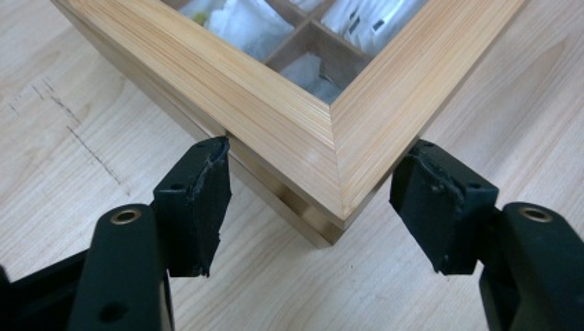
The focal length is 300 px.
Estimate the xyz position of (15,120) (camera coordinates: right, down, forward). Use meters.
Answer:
(-0.205, -0.033, 0.220)

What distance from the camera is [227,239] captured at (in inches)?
7.62

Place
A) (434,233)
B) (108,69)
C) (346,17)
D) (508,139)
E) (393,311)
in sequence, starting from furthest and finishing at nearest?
(108,69) > (508,139) > (393,311) > (346,17) > (434,233)

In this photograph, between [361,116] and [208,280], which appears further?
[208,280]

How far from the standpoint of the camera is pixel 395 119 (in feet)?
0.302

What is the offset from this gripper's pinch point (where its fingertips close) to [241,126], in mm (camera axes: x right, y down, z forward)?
(-21, -8, -12)

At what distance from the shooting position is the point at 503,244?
0.222 feet

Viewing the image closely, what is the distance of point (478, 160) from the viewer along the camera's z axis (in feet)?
0.680

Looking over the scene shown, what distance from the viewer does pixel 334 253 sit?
190mm

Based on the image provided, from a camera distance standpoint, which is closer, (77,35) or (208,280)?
(208,280)

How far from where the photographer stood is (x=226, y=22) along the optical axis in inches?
6.32

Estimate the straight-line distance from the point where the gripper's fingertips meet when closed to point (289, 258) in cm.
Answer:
10.4

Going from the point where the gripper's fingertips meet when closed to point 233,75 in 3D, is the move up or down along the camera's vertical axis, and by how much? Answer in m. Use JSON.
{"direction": "up", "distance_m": 0.026}

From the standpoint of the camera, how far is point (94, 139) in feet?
0.705

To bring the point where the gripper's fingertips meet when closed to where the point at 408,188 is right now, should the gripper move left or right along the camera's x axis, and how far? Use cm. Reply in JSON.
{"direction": "right", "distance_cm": 3.3}

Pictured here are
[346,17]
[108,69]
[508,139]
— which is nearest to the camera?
[346,17]

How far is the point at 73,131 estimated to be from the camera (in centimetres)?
21.7

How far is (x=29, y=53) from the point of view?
238mm

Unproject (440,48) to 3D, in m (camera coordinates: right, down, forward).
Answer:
(0.049, -0.039, 0.099)

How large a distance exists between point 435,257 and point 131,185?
0.194 metres

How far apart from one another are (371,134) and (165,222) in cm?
6.3

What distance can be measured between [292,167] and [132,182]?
160mm

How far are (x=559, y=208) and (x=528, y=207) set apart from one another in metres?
0.175

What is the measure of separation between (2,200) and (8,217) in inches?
0.54

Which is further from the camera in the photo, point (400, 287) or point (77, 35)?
point (77, 35)

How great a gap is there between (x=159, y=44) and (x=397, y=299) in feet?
0.609

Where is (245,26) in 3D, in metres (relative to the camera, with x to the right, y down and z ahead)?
(-0.025, -0.075, 0.161)
